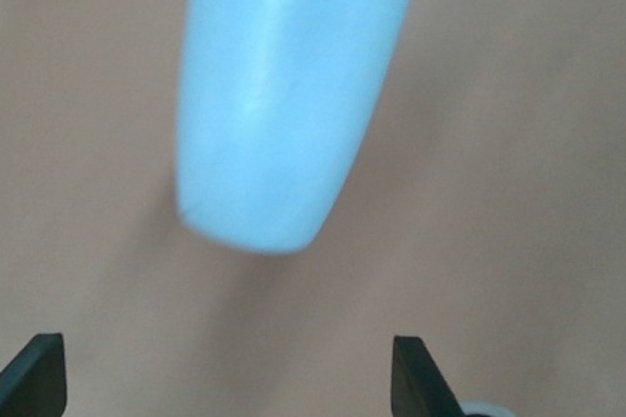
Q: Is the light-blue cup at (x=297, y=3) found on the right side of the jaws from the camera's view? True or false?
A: true
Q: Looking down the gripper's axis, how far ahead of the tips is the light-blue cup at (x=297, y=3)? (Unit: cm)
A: The light-blue cup at (x=297, y=3) is 3.4 cm ahead.
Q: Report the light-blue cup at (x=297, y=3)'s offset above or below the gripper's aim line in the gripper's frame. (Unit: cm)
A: Move the gripper 11.3 cm up.
